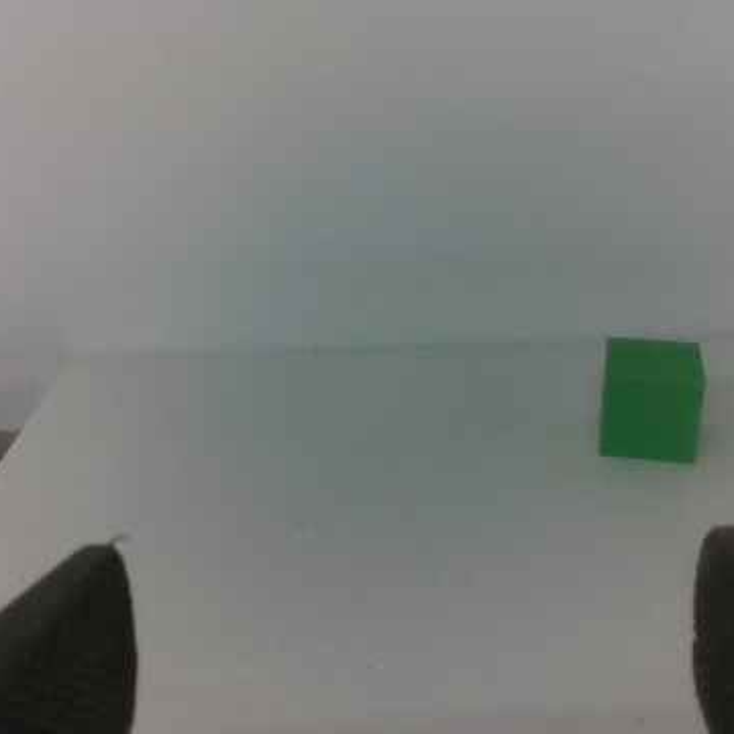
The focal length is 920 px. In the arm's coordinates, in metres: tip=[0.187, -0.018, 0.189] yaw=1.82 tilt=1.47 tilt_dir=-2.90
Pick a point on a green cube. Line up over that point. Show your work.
Green cube: at (653, 396)
Spot straight below the gripper: below the image
Offset right in the image: about 0.145 m
Offset up in the image: about 0.344 m
Image right, in the arm's axes = (cos(yaw), sin(yaw)) = (cos(1.82), sin(1.82)) = (-0.247, 0.969)
Image up, in the arm's axes = (-sin(yaw), cos(yaw)) = (-0.969, -0.247)
Move = offset right * image right + offset up * image up = 0.145 * (-0.247, 0.969) + 0.344 * (-0.969, -0.247) = (-0.369, 0.056) m
New position = tip + move = (0.187, -0.018) + (-0.369, 0.056) = (-0.182, 0.038) m
Distance to move = sqrt((-0.369)^2 + 0.056^2) = 0.373 m
Already lined up (within 0.02 m)? 0.373 >= 0.02, so no
